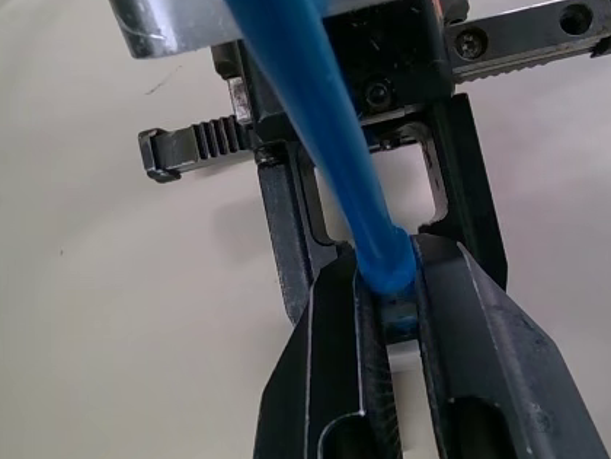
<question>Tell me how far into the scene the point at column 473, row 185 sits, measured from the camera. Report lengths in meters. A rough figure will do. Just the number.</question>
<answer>0.12</answer>
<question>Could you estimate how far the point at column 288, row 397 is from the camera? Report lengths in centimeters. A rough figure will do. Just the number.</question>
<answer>7</answer>
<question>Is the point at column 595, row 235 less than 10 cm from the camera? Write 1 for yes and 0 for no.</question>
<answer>0</answer>
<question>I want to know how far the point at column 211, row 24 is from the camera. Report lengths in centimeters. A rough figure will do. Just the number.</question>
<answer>7</answer>
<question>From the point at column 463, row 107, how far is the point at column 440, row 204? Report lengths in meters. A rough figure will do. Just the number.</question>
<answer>0.02</answer>
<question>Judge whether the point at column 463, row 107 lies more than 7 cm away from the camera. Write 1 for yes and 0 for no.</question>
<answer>1</answer>
